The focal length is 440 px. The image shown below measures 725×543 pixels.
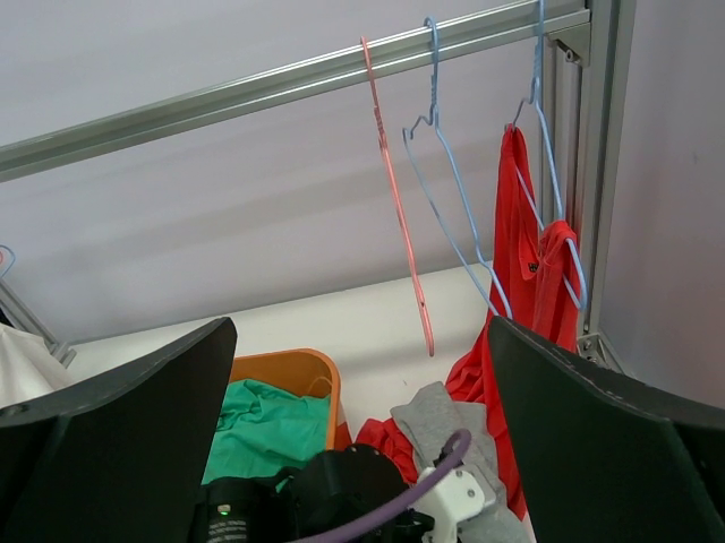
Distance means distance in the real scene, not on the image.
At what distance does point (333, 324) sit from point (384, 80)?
0.463 metres

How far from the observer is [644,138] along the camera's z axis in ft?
1.728

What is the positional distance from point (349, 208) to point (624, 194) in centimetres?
48.7

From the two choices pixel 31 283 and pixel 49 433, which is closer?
pixel 49 433

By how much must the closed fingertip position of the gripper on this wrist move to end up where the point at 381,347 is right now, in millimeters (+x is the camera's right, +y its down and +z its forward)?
(33, 111, 659)

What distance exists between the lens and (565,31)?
40.6 cm

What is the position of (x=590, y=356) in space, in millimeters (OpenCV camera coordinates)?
(333, 117, 645)

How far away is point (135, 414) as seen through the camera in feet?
0.287

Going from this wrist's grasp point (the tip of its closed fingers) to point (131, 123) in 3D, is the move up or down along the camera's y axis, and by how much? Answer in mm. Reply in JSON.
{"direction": "up", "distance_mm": 171}

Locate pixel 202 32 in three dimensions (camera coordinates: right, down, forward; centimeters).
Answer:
(-25.9, -39.3, 70.1)

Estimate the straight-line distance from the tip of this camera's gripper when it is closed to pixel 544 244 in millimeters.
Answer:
313

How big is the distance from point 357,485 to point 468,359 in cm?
44.2

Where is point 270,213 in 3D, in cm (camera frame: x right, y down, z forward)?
(-19.0, -13.0, 89.5)

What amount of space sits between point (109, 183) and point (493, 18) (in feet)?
2.492

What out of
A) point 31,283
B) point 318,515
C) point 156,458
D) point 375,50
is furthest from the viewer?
point 31,283

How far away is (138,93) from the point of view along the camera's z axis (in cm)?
74.8

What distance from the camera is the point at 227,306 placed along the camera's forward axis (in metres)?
1.022

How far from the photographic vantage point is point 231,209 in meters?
0.888

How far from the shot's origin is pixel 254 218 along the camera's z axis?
0.901 meters

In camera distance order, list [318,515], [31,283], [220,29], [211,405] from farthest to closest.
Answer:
[31,283]
[220,29]
[318,515]
[211,405]

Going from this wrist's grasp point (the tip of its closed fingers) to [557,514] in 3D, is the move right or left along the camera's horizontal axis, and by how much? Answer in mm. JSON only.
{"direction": "right", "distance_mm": 45}

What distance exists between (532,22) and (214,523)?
487 mm

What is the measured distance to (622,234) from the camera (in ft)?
2.040

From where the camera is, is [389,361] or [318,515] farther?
[389,361]

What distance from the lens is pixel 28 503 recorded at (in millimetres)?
62

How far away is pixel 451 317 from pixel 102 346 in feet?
2.618
